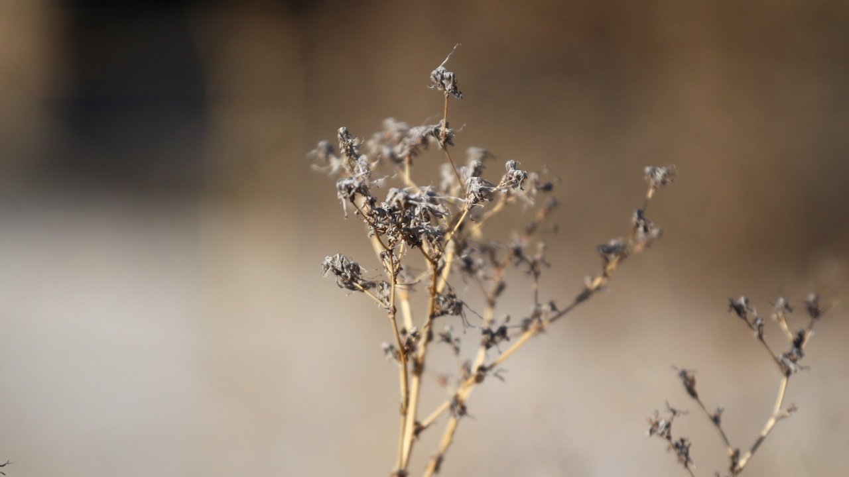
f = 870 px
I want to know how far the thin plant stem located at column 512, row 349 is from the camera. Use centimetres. Estimated at 29.9 cm.
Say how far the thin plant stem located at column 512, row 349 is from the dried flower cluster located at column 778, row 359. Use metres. That's roughly 0.089 m.
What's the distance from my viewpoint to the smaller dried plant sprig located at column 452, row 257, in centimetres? It's 29.5 cm away.
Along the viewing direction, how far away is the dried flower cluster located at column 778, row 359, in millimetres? That's 290 mm.
